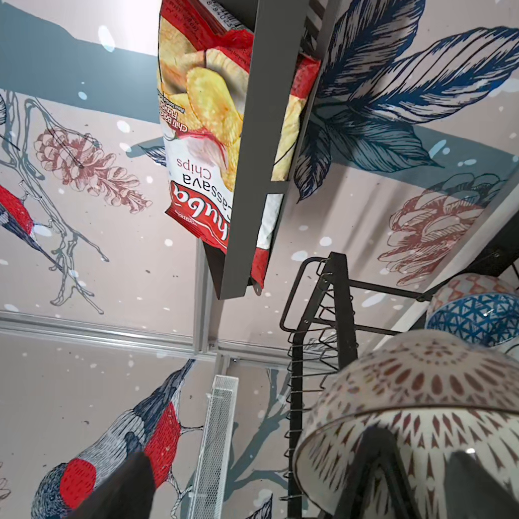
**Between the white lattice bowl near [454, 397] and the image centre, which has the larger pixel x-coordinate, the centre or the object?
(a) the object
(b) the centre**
(a)

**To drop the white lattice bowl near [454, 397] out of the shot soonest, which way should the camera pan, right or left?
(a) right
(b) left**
(b)

